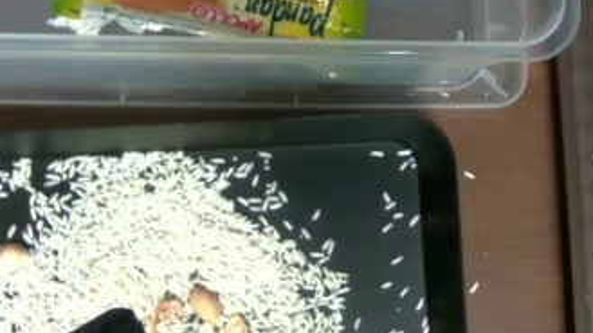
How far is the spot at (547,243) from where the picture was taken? 29.7 centimeters
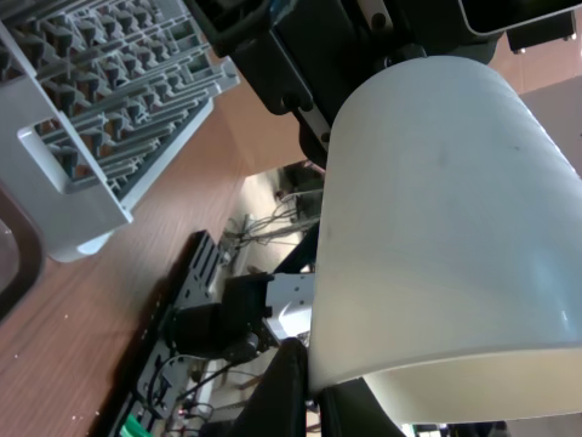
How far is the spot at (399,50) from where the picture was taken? 15.2 centimeters
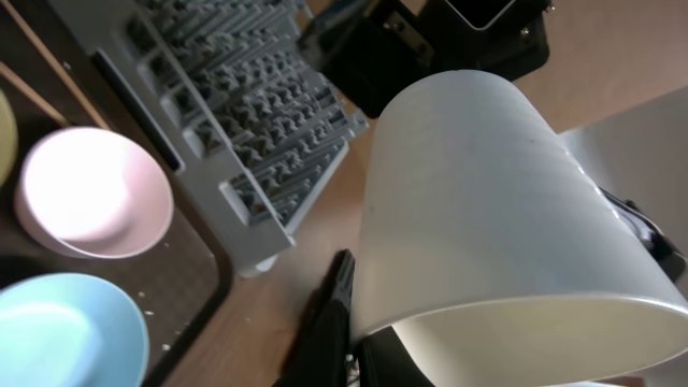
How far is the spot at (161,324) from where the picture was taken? 35.0 centimeters
